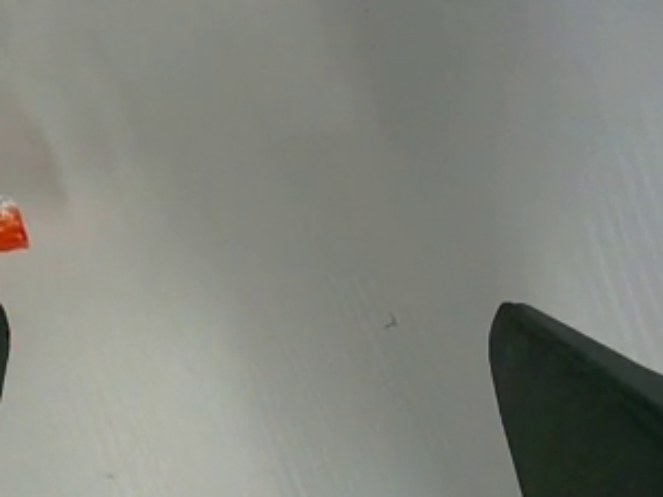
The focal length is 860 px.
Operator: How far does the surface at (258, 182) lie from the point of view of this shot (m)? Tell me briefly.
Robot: Looking through the camera, the surface at (258, 182) is about 0.296 m away.
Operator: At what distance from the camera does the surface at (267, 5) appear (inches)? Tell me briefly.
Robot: The depth of the surface at (267, 5) is 11.4 in.
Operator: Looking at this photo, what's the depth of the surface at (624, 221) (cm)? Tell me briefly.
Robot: The estimated depth of the surface at (624, 221) from the camera is 28.8 cm.
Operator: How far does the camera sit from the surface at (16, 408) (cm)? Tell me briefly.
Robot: The depth of the surface at (16, 408) is 31.1 cm.
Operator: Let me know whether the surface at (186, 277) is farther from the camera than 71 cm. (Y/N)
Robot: N.
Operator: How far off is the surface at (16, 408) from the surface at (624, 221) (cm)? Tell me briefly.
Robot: The distance of the surface at (624, 221) from the surface at (16, 408) is about 22.5 cm.
